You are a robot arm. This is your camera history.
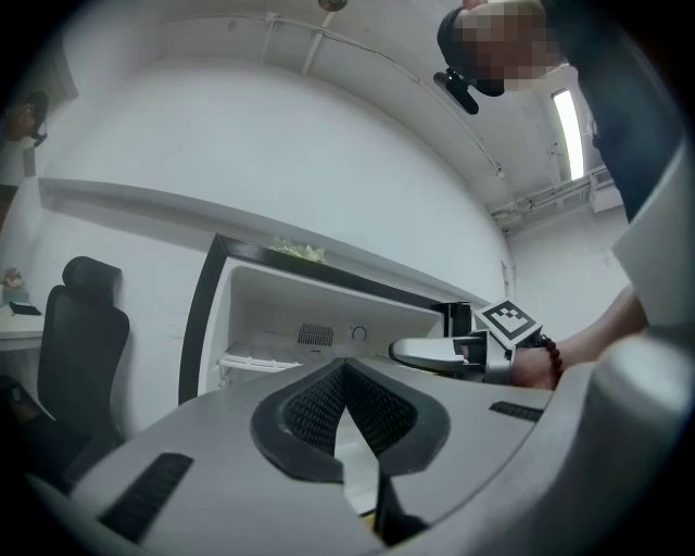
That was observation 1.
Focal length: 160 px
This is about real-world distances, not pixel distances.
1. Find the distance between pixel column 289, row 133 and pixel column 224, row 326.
The estimated distance from pixel column 224, row 326 to pixel column 289, row 133 is 36.0 in.
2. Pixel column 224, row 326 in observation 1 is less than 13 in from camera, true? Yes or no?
Yes
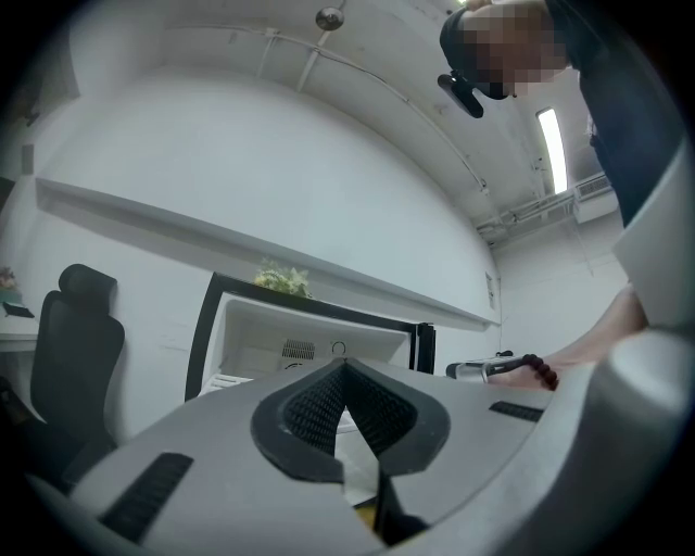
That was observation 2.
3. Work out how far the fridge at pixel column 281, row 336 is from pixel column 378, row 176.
A string stretched from the fridge at pixel column 281, row 336 to pixel column 378, row 176 would measure 46.0 in.
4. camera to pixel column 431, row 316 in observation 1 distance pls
In camera coordinates, pixel column 431, row 316 in observation 1 has a depth of 10.7 in.
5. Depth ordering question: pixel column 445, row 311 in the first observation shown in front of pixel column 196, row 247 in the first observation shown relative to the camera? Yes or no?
Yes
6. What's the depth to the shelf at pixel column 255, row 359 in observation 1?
From where the picture was taken, the shelf at pixel column 255, row 359 in observation 1 is about 7.1 in away.
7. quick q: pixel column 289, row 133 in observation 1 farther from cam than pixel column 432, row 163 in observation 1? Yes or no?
No
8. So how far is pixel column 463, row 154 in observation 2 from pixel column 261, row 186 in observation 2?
The straight-line distance between pixel column 463, row 154 in observation 2 and pixel column 261, row 186 in observation 2 is 84.5 in.
